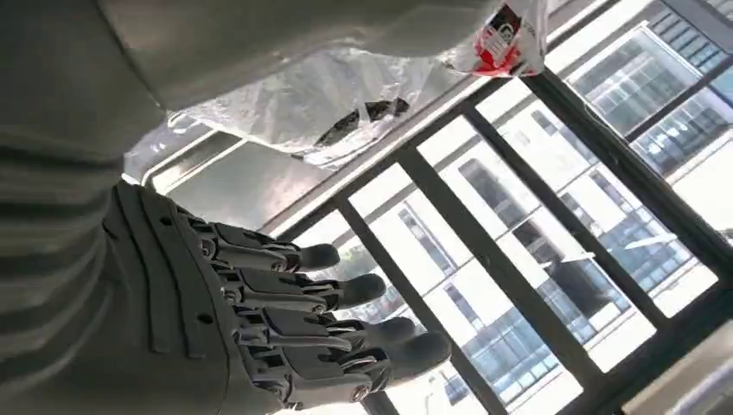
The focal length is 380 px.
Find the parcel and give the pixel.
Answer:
(328, 95)

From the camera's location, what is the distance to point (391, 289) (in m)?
2.69
